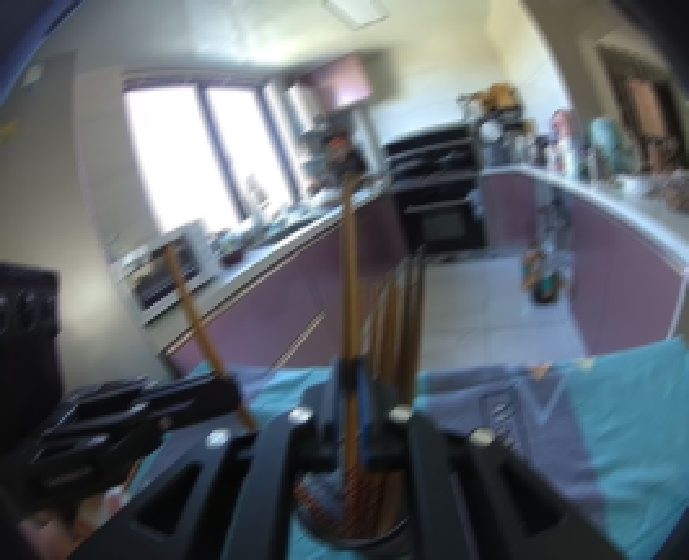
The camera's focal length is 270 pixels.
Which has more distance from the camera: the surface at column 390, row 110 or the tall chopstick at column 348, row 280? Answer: surface at column 390, row 110
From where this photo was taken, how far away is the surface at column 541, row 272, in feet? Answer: 4.1
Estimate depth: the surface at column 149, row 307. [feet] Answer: 2.2
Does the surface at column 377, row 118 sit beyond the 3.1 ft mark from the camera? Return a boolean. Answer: True
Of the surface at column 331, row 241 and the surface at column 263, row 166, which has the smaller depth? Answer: surface at column 331, row 241
